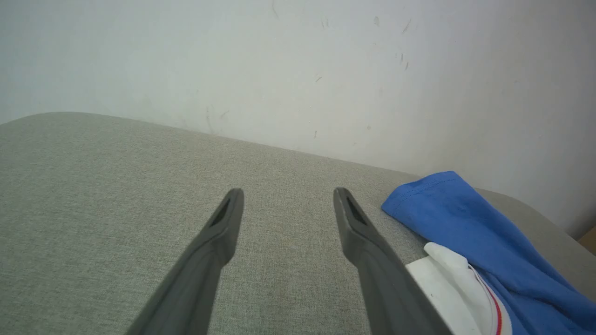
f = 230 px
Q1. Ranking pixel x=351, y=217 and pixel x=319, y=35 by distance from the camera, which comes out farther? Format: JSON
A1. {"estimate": "pixel x=319, y=35"}

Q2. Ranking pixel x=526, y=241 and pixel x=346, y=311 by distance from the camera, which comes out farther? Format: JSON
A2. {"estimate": "pixel x=526, y=241"}

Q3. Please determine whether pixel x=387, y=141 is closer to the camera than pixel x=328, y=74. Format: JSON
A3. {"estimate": false}

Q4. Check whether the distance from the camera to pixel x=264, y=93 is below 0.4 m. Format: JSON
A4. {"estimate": false}

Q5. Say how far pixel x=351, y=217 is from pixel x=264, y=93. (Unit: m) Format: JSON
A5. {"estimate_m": 0.481}

